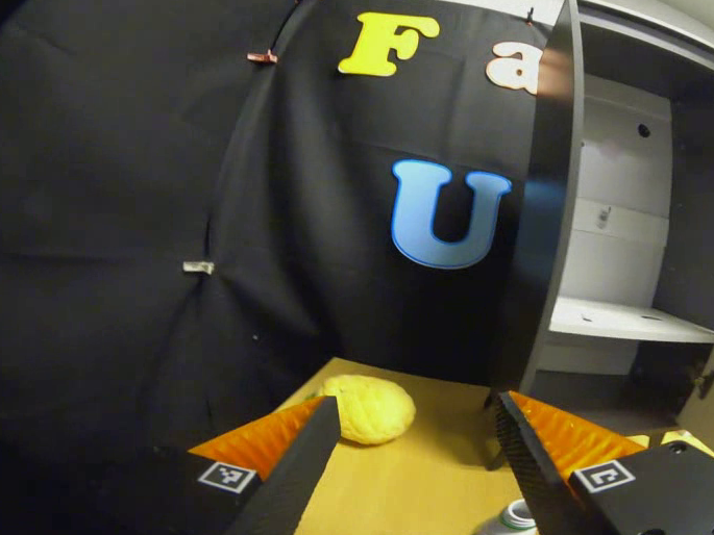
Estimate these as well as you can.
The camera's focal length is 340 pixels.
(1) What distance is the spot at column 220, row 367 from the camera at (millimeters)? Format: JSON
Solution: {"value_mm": 951}
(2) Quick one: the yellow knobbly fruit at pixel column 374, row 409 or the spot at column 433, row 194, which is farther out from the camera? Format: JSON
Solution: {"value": "spot at column 433, row 194"}
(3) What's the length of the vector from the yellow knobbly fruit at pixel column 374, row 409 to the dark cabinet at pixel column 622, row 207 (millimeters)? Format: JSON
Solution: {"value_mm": 715}
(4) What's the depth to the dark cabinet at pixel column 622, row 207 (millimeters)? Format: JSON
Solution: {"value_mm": 566}
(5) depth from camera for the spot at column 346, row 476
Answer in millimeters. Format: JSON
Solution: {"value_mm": 442}
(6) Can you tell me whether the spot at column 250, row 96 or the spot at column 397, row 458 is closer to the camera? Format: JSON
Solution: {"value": "spot at column 397, row 458"}
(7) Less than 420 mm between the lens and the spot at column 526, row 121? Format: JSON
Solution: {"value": false}
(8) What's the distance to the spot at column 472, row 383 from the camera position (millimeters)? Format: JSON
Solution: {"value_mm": 854}
